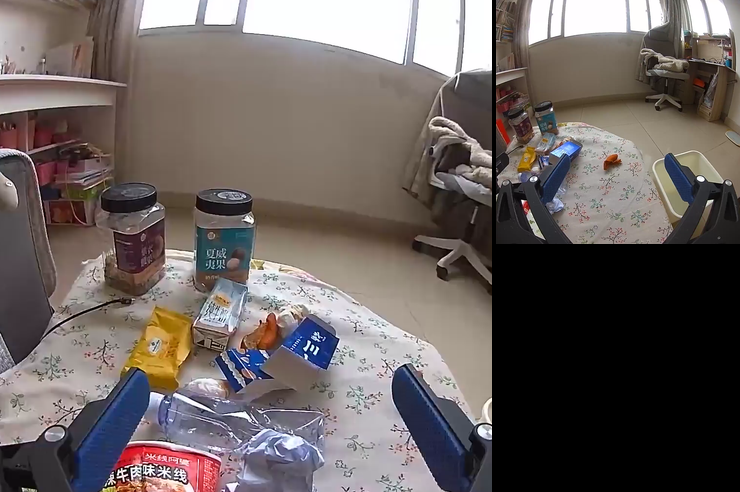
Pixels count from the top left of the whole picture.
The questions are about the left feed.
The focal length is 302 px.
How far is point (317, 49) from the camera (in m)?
1.222
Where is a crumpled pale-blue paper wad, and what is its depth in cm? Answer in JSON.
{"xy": [283, 476], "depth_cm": 19.8}
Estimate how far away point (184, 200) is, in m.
1.658
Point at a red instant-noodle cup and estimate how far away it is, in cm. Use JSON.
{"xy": [160, 491], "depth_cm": 17.5}
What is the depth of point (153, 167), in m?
1.536
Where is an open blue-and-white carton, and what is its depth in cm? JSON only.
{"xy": [302, 354], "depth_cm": 31.5}
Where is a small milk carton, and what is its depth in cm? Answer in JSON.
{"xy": [219, 320], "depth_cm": 40.4}
